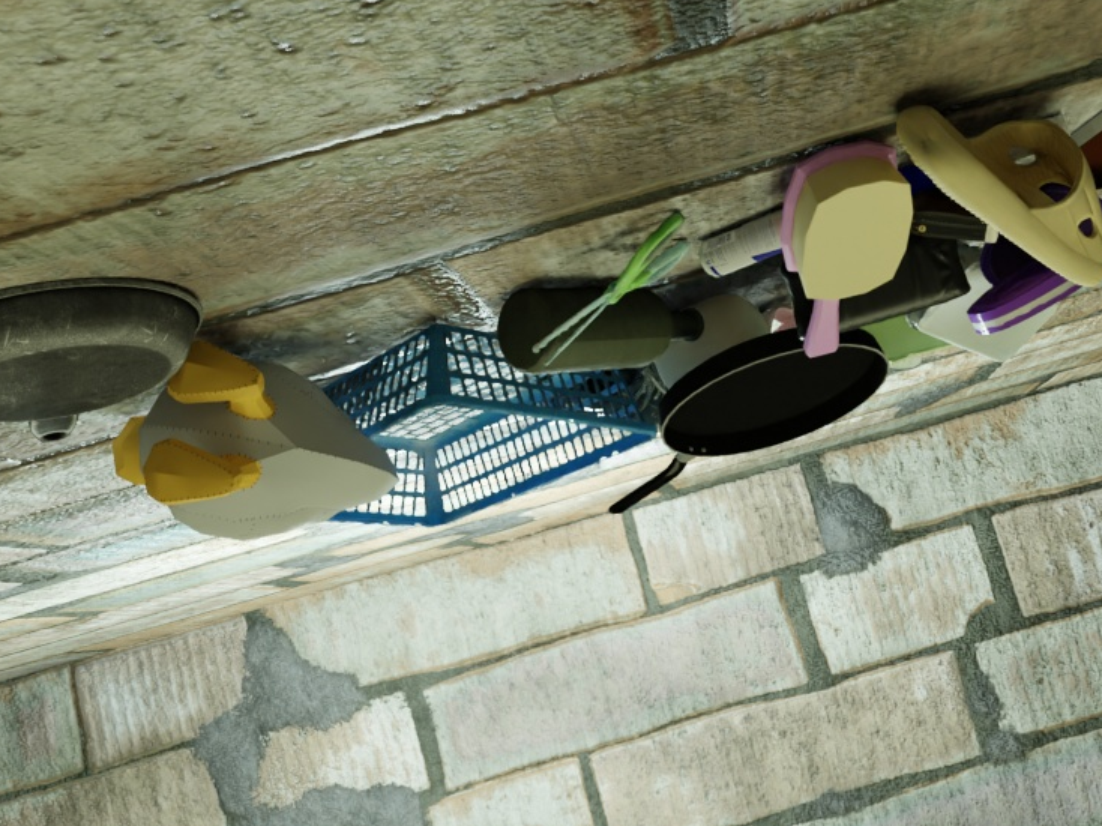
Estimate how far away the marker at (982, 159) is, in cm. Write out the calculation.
Edge pixels: (899, 148), (1089, 170)
True span across the view: about 14.9 cm
Apparent span = sqrt((1089 - 899)^2 + (170 - 148)^2) = 191 px
Focal length: about 1380 px
Depth = focal length * true span / apparent span = 1380 * 14.9 / 191 = 107.7 cm
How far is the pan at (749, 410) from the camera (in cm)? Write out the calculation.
Edge pixels: (611, 505), (872, 394)
True span across the view: about 27.6 cm
Apparent span = sqrt((872 - 611)^2 + (505 - 394)^2) = 284 px
Depth = focal length * true span / apparent span = 1380 * 27.6 / 284 = 134.1 cm
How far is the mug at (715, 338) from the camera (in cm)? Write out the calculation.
Edge pixels: (652, 368), (756, 309)
True span across the view: about 11.8 cm
Apparent span = sqrt((756 - 652)^2 + (368 - 309)^2) = 120 px
Depth = focal length * true span / apparent span = 1380 * 11.8 / 120 = 135.7 cm
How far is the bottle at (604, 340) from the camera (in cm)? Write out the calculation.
Edge pixels: (496, 331), (702, 322)
True span across the view: about 17.9 cm
Apparent span = sqrt((702 - 496)^2 + (331 - 322)^2) = 206 px
Depth = focal length * true span / apparent span = 1380 * 17.9 / 206 = 119.9 cm
